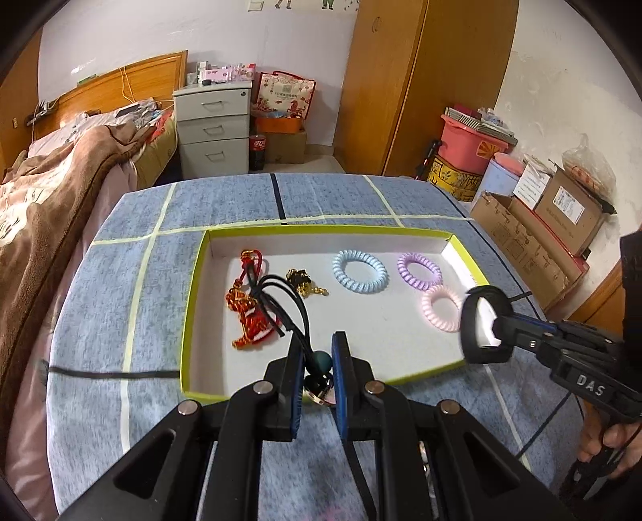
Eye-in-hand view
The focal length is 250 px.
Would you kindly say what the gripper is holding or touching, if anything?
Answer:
The gripper's jaws appear to be open, with nothing clearly held between them.
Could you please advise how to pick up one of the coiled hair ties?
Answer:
Grip its coiled band gently from above.
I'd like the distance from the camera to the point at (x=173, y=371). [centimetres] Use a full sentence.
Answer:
The point at (x=173, y=371) is at a depth of 15.0 cm.
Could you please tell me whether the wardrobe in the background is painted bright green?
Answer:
No, it is brown.
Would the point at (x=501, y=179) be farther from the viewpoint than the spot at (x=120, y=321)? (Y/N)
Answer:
Y.
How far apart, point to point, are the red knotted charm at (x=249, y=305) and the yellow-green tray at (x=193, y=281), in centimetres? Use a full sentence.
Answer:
The vector from the red knotted charm at (x=249, y=305) to the yellow-green tray at (x=193, y=281) has a length of 4.8 cm.
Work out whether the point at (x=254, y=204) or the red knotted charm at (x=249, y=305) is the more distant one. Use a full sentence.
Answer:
Of the point at (x=254, y=204) and the red knotted charm at (x=249, y=305), the more distant from the viewpoint is the point at (x=254, y=204).
